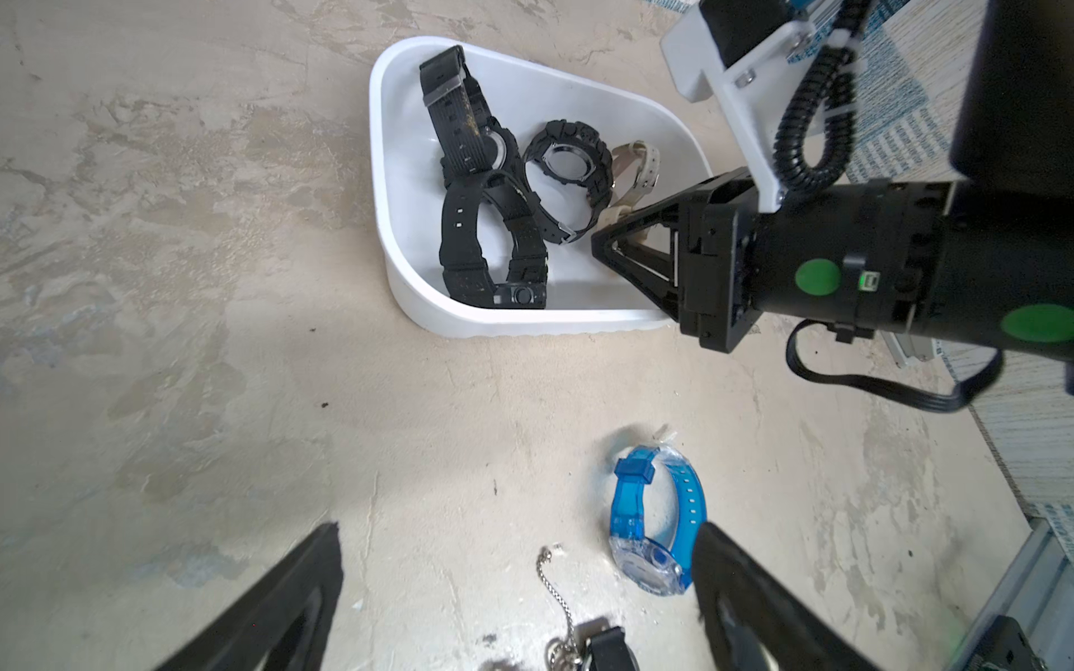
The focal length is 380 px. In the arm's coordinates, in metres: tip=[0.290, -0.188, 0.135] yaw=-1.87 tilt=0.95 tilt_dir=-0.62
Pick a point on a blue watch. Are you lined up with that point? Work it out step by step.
Blue watch: at (647, 561)
Spot straight below the gripper: (429, 519)
Error right in the image ≈ 0.111 m
Error up in the image ≈ -0.020 m
Image right, in the arm's axes = (cos(yaw), sin(yaw)) = (cos(-1.87), sin(-1.87)) = (-0.295, -0.956)
Image up, in the arm's axes = (-sin(yaw), cos(yaw)) = (0.956, -0.295)
Move = error right × image right + error up × image up = 0.111 × (-0.295, -0.956) + (-0.020) × (0.956, -0.295) = (-0.052, -0.100) m
Target = tip + move = (0.290, -0.188) + (-0.052, -0.100) = (0.238, -0.288) m
Distance to move = √((-0.052)² + (-0.100)²) = 0.113 m
Lined up (within 0.02 m)? 0.113 ≥ 0.02, so no
